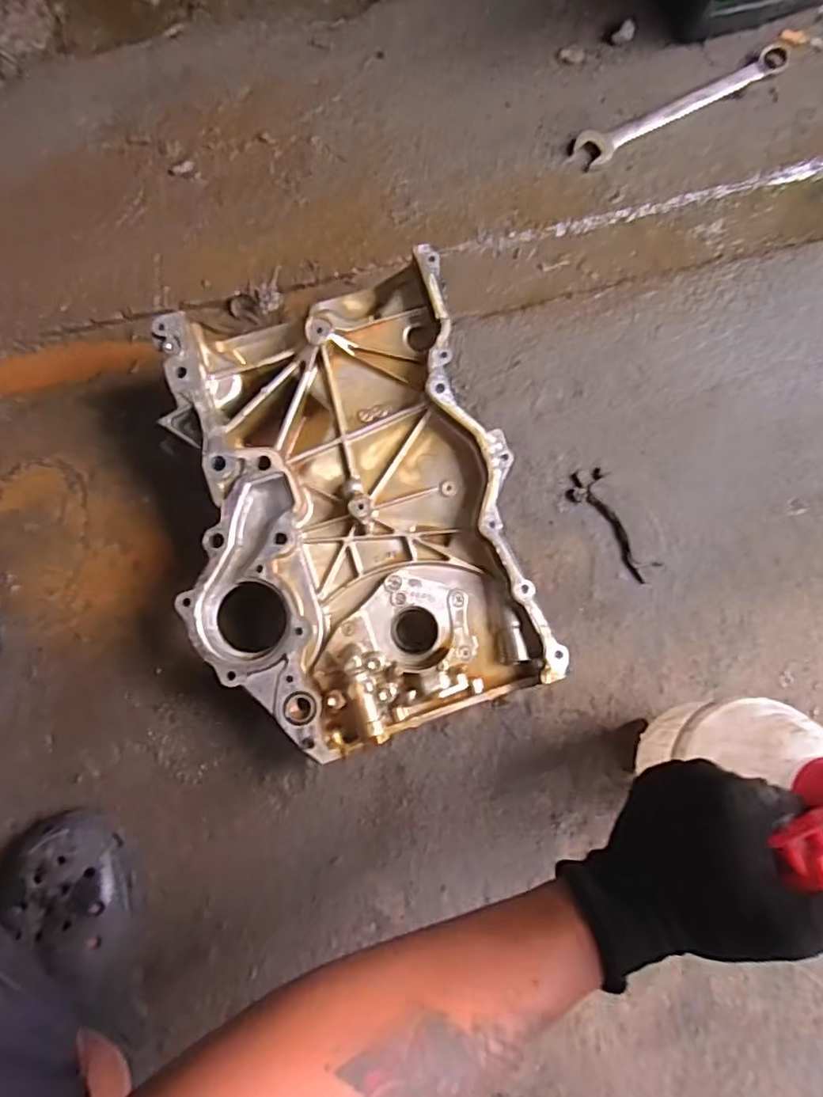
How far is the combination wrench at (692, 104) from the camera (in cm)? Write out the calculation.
Edge pixels: (569, 157), (789, 48)
Physical span parallel to the image plane ≈ 26.2 cm
Span in the image = √((789 − 569)² + (157 − 48)²) = 246 px
Focal length ≈ 610 px
Depth = focal length × physical span / span in the image = 610 × 26.2 / 246 = 65.0 cm
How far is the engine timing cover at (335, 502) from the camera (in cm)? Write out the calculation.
Edge pixels: (186, 315), (316, 763)
Physical span parallel to the image plane ≈ 41.6 cm
Span in the image = √((316 − 186)² + (763 − 315)²) = 466 px
Depth = focal length × physical span / span in the image = 610 × 41.6 / 466 = 54.5 cm
